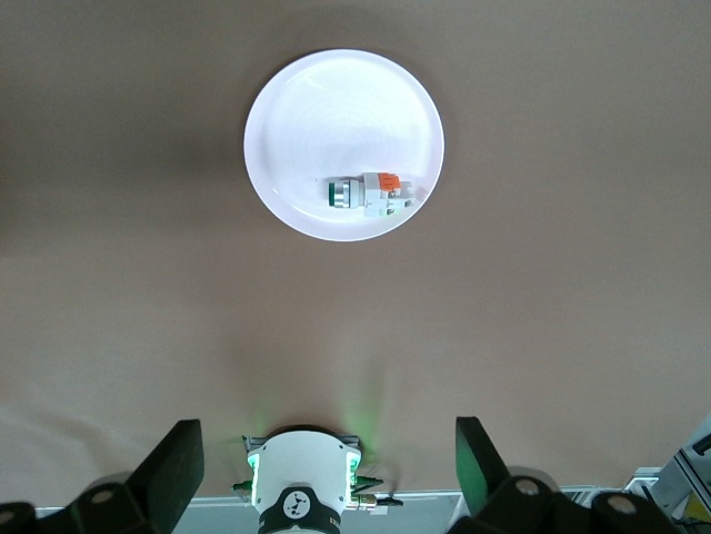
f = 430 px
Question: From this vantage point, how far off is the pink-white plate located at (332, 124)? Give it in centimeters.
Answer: 39.3 cm

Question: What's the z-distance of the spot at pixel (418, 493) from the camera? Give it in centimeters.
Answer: 83.4 cm

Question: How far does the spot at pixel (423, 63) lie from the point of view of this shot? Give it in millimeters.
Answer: 369 mm

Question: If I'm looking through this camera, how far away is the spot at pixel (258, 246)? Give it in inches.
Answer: 18.7 in

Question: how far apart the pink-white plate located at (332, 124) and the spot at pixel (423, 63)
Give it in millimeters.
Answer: 94 mm

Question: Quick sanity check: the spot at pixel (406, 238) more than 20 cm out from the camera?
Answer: Yes

